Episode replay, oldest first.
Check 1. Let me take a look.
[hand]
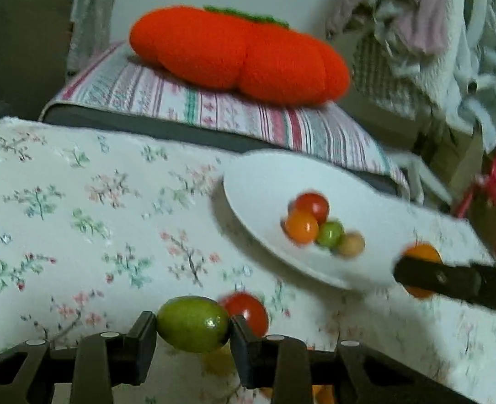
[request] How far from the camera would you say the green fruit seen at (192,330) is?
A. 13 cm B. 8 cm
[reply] A
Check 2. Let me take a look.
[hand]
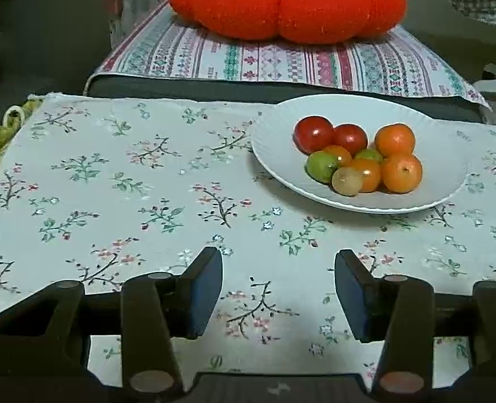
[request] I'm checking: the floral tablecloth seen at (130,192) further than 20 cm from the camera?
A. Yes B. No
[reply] A
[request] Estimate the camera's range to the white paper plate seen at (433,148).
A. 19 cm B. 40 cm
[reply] B
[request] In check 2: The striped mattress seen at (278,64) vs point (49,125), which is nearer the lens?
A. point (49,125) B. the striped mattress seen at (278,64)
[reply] A
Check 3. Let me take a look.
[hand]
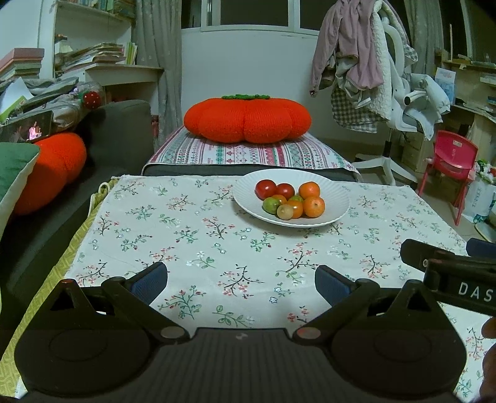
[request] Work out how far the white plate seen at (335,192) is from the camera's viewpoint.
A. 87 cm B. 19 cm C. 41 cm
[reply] C
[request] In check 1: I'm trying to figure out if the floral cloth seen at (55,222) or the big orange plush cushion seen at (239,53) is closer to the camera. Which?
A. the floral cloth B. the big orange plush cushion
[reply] A
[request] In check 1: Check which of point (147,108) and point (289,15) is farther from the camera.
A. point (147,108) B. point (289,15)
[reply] B
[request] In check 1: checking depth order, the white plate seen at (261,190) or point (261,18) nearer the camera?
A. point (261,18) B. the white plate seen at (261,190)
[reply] B
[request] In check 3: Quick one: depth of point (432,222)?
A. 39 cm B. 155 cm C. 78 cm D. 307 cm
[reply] A
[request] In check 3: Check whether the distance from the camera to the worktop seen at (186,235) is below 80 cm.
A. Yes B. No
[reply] A
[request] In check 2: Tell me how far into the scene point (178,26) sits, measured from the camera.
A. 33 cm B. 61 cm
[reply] B
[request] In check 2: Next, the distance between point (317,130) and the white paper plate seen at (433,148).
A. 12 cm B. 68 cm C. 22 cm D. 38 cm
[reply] A
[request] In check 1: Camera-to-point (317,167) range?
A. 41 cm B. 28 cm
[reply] A
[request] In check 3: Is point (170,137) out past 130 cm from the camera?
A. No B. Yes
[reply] A
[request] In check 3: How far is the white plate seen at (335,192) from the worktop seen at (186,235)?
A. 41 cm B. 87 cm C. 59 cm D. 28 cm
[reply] D
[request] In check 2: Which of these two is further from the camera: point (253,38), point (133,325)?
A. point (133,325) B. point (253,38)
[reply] B
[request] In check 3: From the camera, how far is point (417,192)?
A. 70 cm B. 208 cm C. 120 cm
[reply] C
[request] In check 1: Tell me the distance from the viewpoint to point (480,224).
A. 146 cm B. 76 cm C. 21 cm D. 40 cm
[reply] A
